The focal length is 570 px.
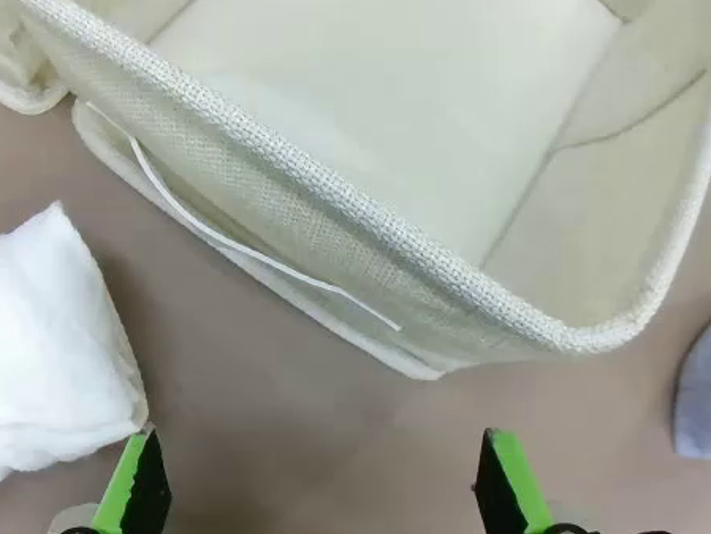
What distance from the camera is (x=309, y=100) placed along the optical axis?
268 millimetres

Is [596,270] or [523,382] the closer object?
[596,270]

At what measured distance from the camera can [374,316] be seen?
0.193 m

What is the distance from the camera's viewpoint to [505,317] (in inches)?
4.90

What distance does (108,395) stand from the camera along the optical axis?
6.75 inches

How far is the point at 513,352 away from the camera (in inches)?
5.86

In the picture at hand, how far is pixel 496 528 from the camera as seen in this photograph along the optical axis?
0.384ft

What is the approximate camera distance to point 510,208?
0.281 m

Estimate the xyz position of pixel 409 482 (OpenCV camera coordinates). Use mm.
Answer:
(26, 99, 251)

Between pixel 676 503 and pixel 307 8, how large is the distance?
1.131 ft

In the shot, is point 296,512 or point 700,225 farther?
point 700,225

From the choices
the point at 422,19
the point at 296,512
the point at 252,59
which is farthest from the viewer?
the point at 422,19

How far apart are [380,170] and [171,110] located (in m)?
0.151

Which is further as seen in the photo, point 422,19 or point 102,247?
point 422,19

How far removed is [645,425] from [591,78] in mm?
200

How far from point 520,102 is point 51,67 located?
0.779 ft

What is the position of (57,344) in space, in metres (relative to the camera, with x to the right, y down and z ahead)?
(-0.092, 0.024, 0.160)

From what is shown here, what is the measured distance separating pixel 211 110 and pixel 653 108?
17.3 cm

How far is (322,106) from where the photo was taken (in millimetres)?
269

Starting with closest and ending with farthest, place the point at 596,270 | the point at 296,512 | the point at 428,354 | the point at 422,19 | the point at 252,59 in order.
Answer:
the point at 596,270, the point at 428,354, the point at 296,512, the point at 252,59, the point at 422,19

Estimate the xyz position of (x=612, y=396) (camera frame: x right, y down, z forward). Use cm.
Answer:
(13.8, 6.8, 28.1)

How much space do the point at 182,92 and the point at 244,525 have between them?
190 mm

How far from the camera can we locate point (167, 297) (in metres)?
0.244
